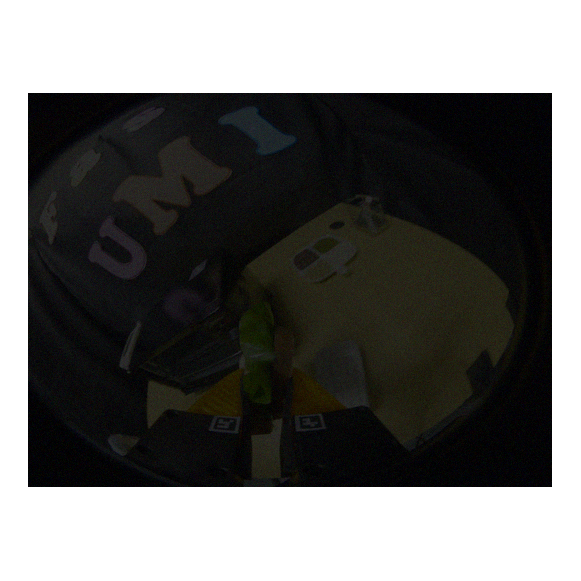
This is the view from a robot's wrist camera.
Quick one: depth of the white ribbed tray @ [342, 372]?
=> 24.9 centimetres
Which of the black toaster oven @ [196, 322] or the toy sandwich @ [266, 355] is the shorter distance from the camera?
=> the toy sandwich
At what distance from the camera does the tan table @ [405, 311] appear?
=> 27.9 centimetres
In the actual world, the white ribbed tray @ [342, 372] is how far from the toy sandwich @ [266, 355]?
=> 20.0 centimetres
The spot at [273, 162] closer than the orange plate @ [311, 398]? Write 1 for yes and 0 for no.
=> 0
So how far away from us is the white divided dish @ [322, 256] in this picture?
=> 47.0 centimetres
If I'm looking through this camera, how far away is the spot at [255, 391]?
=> 8.9 centimetres
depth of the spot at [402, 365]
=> 22.2 centimetres
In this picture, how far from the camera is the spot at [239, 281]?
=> 32.1 centimetres
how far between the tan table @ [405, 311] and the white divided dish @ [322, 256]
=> 26.9 centimetres
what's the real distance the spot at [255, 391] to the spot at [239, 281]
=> 25.8 centimetres
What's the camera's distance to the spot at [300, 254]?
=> 52.7 centimetres
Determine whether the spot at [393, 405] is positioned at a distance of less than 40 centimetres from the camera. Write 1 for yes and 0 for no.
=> 1
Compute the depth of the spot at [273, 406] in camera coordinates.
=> 9.1 centimetres
